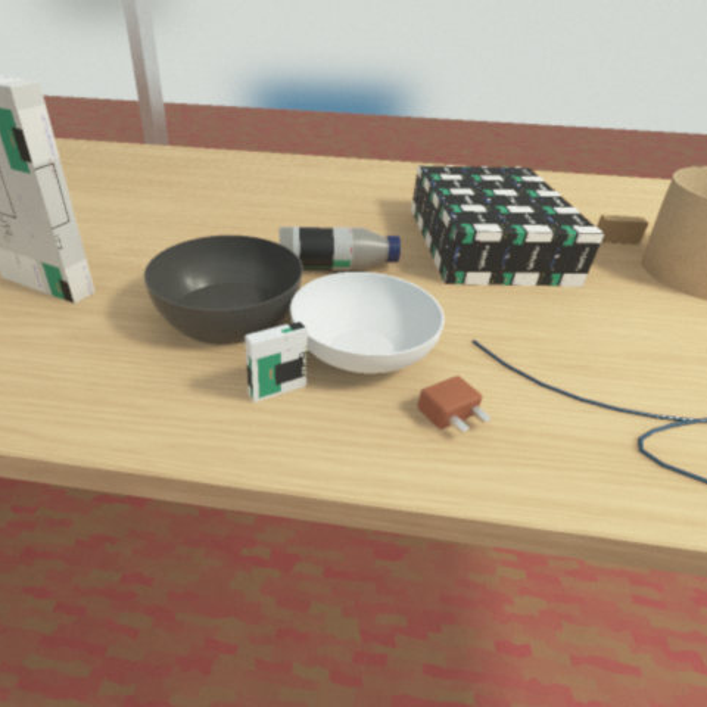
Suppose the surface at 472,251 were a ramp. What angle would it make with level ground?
about 90 degrees

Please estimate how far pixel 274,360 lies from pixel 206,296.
about 169mm

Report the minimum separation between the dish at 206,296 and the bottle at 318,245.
about 17mm

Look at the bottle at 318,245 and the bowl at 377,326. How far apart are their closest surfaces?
about 70mm

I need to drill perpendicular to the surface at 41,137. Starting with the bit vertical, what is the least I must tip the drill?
about 90 degrees

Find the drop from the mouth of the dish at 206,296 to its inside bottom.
about 47mm

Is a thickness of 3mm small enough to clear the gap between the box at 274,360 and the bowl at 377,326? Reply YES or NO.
YES

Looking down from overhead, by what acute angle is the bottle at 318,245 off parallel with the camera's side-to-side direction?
about 7 degrees

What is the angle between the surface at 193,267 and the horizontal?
about 67 degrees

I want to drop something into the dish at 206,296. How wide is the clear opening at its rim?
about 144mm

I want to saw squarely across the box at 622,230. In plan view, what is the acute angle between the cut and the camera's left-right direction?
about 89 degrees

